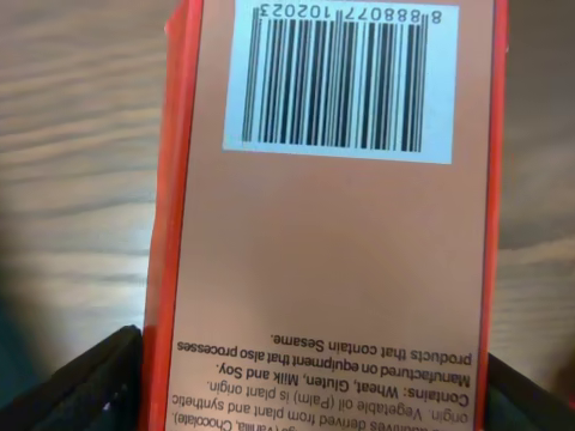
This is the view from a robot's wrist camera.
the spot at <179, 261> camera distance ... 2.7 inches
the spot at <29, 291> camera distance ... 7.5 inches
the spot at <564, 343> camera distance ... 6.2 inches
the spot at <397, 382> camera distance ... 2.6 inches
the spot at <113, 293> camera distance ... 7.2 inches
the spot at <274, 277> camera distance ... 2.7 inches
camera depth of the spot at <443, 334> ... 2.6 inches
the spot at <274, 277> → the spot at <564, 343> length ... 5.9 inches
